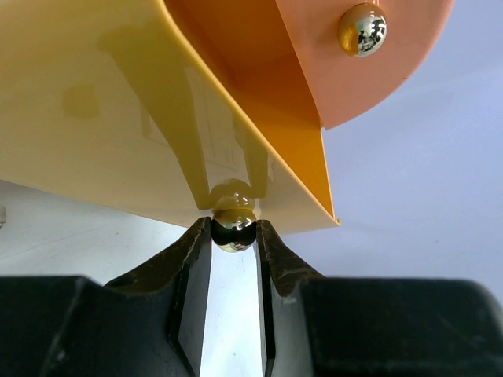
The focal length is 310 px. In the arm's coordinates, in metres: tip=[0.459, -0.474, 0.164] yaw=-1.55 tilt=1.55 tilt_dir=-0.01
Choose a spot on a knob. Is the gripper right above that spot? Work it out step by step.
Knob: at (233, 226)
Going straight down, the gripper lands at: (41, 266)
Gap right in the picture: about -0.006 m (measured parallel to the ground, though from here the point appears right of the landing spot)
Gap up in the picture: about -0.005 m (measured parallel to the ground, though from here the point appears above the landing spot)
Picture right, in the arm's axes = (cos(yaw), sin(yaw)) = (cos(-1.55), sin(-1.55)) = (0.021, -1.000)
Picture up, in the arm's axes = (-sin(yaw), cos(yaw)) = (1.000, 0.021)
Move = gap right * picture right + gap up * picture up = -0.006 * (0.021, -1.000) + (-0.005) * (1.000, 0.021) = (-0.005, 0.006) m
Goal = tip + move = (0.459, -0.474) + (-0.005, 0.006) = (0.454, -0.468) m
Distance to move = sqrt((-0.005)^2 + 0.006^2) = 0.008 m
Lined up (within 0.02 m)? 0.008 < 0.02, so yes
